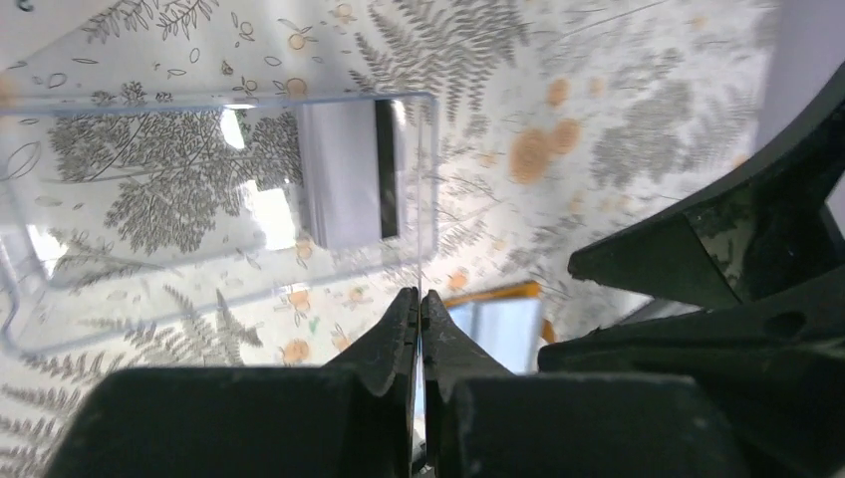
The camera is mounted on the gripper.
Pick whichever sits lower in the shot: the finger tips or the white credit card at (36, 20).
the finger tips
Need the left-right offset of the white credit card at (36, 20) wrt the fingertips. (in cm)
16.5 left
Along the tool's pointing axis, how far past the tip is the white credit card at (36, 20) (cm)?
11.0
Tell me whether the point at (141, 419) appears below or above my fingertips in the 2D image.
below
